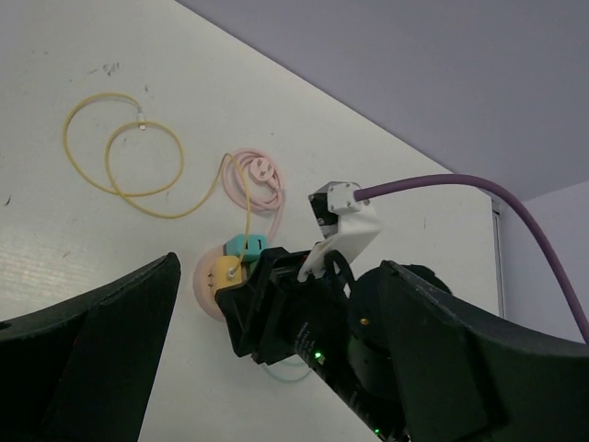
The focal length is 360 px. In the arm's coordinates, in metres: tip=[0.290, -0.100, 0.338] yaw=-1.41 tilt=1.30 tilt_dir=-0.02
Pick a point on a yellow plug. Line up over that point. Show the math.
Yellow plug: pixel (225, 262)
Where the gripper would land: (132, 323)
Error right in the image ≈ 0.075 m
Error up in the image ≈ 0.067 m
Image right, in the arm's axes = (cos(yaw), sin(yaw)) = (cos(-1.41), sin(-1.41)) = (0.160, -0.987)
Image up, in the arm's axes = (-sin(yaw), cos(yaw)) = (0.987, 0.160)
Move = error right × image right + error up × image up = 0.075 × (0.160, -0.987) + 0.067 × (0.987, 0.160) = (0.078, -0.063) m
Goal = tip + move = (0.290, -0.100) + (0.078, -0.063) = (0.368, -0.163) m
Distance to move = √(0.078² + (-0.063)²) = 0.100 m
Lined up before moving (within 0.02 m)? 0.100 ≥ 0.02, so no
